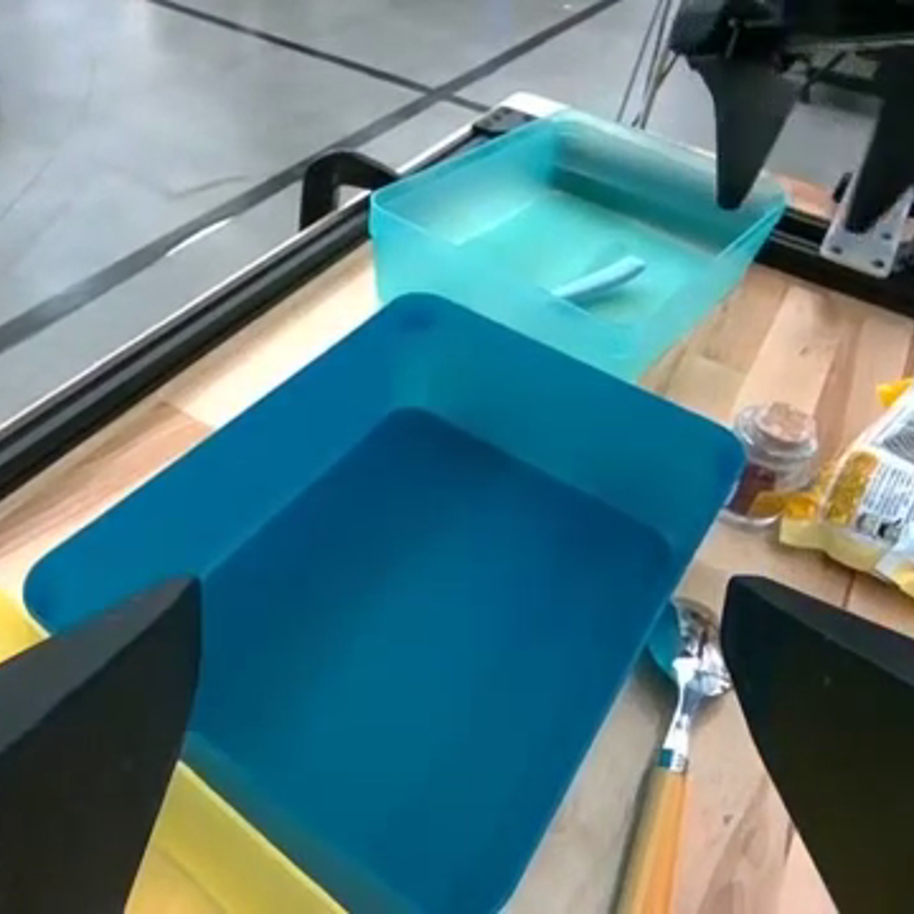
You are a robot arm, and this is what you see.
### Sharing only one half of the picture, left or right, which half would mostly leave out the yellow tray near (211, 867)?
right

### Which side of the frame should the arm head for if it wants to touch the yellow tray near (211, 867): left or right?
left

